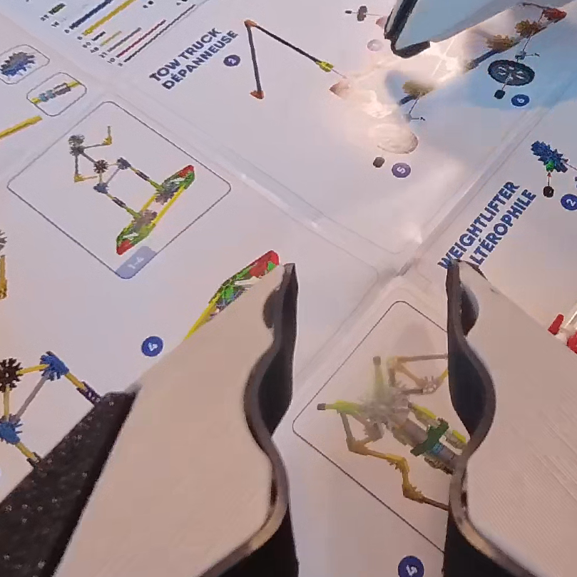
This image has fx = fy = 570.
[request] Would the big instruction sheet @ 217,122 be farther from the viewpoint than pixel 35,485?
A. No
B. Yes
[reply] B. Yes
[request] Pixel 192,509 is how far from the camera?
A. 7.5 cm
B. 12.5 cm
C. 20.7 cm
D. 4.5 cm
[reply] A. 7.5 cm
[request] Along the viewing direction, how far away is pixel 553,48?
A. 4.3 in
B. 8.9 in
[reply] B. 8.9 in
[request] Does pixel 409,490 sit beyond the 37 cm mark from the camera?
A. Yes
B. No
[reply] B. No
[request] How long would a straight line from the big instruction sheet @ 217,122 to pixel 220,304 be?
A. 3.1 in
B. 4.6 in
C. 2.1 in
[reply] A. 3.1 in
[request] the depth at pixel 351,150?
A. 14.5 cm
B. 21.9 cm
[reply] B. 21.9 cm
